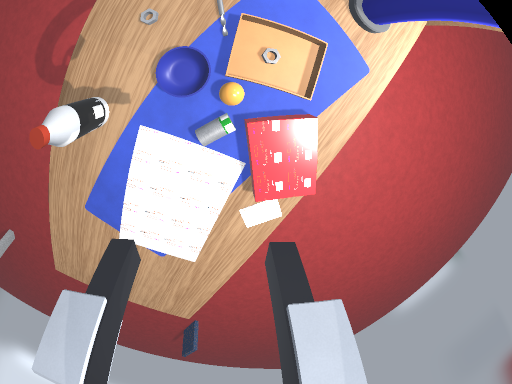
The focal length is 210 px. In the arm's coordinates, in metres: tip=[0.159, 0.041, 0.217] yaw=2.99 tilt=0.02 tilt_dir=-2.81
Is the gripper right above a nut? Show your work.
Nut: pixel (274, 52)
Where the gripper would land: (213, 130)
Gap right in the picture ≈ 0.093 m
Gap up in the picture ≈ 0.138 m
Picture right, in the arm's axes = (cos(yaw), sin(yaw)) = (cos(2.99), sin(2.99)) = (-0.989, 0.151)
Picture up, in the arm's axes = (-sin(yaw), cos(yaw)) = (-0.151, -0.989)
Move = gap right × picture right + gap up × picture up = 0.093 × (-0.989, 0.151) + 0.138 × (-0.151, -0.989) = (-0.113, -0.122) m
New position = tip + move = (0.159, 0.041) + (-0.113, -0.122) = (0.046, -0.081) m
Distance to move = √((-0.113)² + (-0.122)²) = 0.166 m
Lined up (within 0.02 m)? 0.166 ≥ 0.02, so no
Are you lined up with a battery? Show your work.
Battery: pixel (215, 129)
Where the gripper would land: (213, 130)
Gap right in the picture ≈ 0.004 m
Gap up in the picture ≈ 0.002 m
Picture right, in the arm's axes = (cos(yaw), sin(yaw)) = (cos(2.99), sin(2.99)) = (-0.989, 0.151)
Picture up, in the arm's axes = (-sin(yaw), cos(yaw)) = (-0.151, -0.989)
Move = gap right × picture right + gap up × picture up = 0.004 × (-0.989, 0.151) + 0.002 × (-0.151, -0.989) = (-0.004, -0.001) m
New position = tip + move = (0.159, 0.041) + (-0.004, -0.001) = (0.155, 0.040) m
Distance to move = √((-0.004)² + (-0.001)²) = 0.004 m
Lined up (within 0.02 m)? 0.004 < 0.02, so yes
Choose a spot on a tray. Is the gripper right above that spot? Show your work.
Tray: pixel (290, 48)
Where the gripper would land: (213, 130)
Gap right in the picture ≈ 0.122 m
Gap up in the picture ≈ 0.152 m
Picture right, in the arm's axes = (cos(yaw), sin(yaw)) = (cos(2.99), sin(2.99)) = (-0.989, 0.151)
Picture up, in the arm's axes = (-sin(yaw), cos(yaw)) = (-0.151, -0.989)
Move = gap right × picture right + gap up × picture up = 0.122 × (-0.989, 0.151) + 0.152 × (-0.151, -0.989) = (-0.144, -0.132) m
New position = tip + move = (0.159, 0.041) + (-0.144, -0.132) = (0.015, -0.091) m
Distance to move = √((-0.144)² + (-0.132)²) = 0.195 m
Lined up (within 0.02 m)? 0.195 ≥ 0.02, so no
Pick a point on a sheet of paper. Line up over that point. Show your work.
Sheet of paper: pixel (175, 193)
Where the gripper would land: (213, 130)
Gap right in the picture ≈ -0.078 m
Gap up in the picture ≈ -0.136 m
Picture right, in the arm's axes = (cos(yaw), sin(yaw)) = (cos(2.99), sin(2.99)) = (-0.989, 0.151)
Picture up, in the arm's axes = (-sin(yaw), cos(yaw)) = (-0.151, -0.989)
Move = gap right × picture right + gap up × picture up = -0.078 × (-0.989, 0.151) + (-0.136) × (-0.151, -0.989) = (0.098, 0.123) m
New position = tip + move = (0.159, 0.041) + (0.098, 0.123) = (0.257, 0.164) m
Distance to move = √(0.098² + 0.123²) = 0.157 m
Lined up to begin with (within 0.02 m)? 0.157 ≥ 0.02, so no
